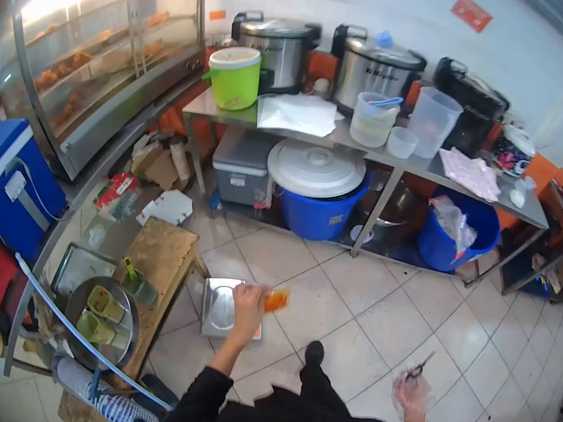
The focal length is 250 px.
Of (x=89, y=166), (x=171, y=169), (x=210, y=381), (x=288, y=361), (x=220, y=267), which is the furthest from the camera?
(x=171, y=169)

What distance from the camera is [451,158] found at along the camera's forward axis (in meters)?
0.945

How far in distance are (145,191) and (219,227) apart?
23.33 inches

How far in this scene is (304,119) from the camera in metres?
0.960

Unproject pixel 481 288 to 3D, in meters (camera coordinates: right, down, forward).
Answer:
(1.421, 0.552, 1.311)

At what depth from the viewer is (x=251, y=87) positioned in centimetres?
96.0

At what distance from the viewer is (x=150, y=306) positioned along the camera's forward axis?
86.4 centimetres

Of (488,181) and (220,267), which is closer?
(488,181)

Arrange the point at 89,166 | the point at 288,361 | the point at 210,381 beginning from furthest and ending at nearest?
the point at 288,361 > the point at 89,166 > the point at 210,381

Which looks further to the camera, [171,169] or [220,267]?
[171,169]

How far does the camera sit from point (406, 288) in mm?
1344

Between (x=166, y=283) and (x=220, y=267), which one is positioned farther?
(x=220, y=267)

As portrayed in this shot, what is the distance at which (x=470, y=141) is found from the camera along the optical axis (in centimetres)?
101.8

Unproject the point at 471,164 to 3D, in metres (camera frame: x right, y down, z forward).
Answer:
(0.908, -0.239, 0.944)

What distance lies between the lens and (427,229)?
1.389 metres

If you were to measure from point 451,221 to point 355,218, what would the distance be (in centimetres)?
55.4

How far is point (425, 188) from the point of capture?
1387 mm

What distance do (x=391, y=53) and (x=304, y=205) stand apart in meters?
0.818

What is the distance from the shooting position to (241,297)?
1.519ft

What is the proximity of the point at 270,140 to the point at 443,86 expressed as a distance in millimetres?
939

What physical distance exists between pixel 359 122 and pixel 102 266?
1529 millimetres

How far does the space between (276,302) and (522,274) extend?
203.4cm

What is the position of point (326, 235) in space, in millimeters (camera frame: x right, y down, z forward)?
(253, 136, 1392)
